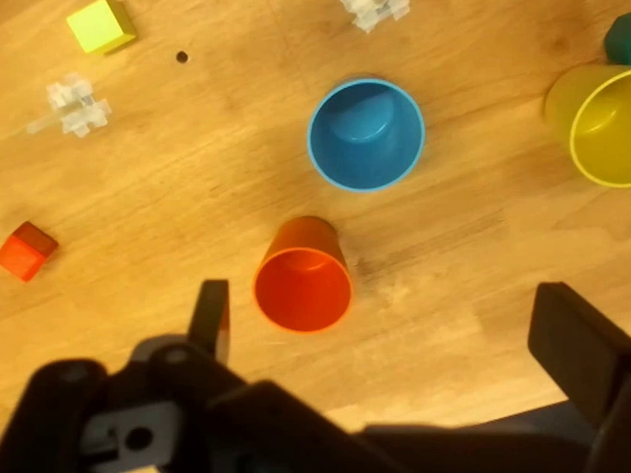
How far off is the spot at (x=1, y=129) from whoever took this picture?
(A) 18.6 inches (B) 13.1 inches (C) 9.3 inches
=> (A)
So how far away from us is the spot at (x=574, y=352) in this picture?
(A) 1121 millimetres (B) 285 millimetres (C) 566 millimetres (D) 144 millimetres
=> (D)
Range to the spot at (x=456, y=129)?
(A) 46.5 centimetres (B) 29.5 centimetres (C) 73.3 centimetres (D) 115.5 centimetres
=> (A)
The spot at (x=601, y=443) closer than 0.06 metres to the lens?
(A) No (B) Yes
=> (A)
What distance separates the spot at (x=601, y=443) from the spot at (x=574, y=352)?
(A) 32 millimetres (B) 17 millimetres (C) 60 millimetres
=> (C)
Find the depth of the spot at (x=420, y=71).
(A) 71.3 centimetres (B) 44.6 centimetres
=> (B)
